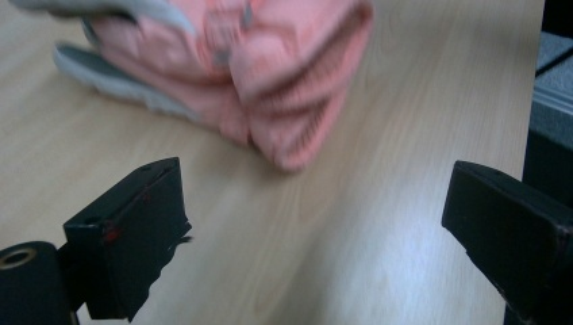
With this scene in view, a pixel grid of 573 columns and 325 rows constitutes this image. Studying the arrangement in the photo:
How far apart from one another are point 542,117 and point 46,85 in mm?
1228

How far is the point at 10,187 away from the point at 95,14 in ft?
0.422

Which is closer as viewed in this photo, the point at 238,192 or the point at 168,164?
the point at 168,164

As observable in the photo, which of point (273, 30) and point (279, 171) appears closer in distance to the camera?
point (273, 30)

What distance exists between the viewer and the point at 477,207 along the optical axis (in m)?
0.079

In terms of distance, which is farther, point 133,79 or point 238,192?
point 133,79

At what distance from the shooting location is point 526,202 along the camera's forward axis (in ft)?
0.214

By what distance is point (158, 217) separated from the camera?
3.04 inches

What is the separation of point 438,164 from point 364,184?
5.9 centimetres

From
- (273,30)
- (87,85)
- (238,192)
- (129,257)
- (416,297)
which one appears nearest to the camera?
(129,257)

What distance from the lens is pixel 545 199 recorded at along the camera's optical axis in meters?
0.067

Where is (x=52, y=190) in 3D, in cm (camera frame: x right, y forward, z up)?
(-15.8, 19.6, -1.8)

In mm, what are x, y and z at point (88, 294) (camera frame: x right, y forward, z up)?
(-41, 61, -28)

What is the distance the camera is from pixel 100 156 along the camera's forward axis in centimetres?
20.9

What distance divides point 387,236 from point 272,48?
0.430ft

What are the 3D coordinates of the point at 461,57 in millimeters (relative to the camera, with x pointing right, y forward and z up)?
(160, 267, 96)

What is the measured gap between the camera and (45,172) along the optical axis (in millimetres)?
202

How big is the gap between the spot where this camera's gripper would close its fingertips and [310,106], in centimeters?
7.4

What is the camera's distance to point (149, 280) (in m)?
0.074

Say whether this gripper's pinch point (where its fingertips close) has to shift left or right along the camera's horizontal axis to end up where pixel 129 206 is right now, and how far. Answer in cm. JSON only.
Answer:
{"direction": "left", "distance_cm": 4.5}

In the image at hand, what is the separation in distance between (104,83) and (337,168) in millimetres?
184

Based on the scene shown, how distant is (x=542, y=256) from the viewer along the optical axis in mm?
61

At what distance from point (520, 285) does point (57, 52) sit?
291 millimetres

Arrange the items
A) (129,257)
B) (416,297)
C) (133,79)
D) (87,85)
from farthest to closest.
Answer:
(87,85)
(133,79)
(416,297)
(129,257)

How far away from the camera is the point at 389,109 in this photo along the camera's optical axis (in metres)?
0.236

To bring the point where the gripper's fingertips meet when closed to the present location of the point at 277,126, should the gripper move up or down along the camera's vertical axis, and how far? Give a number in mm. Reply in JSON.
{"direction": "up", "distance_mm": 29}

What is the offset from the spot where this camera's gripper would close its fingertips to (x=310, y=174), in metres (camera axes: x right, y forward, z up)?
(0.007, 0.092, 0.000)
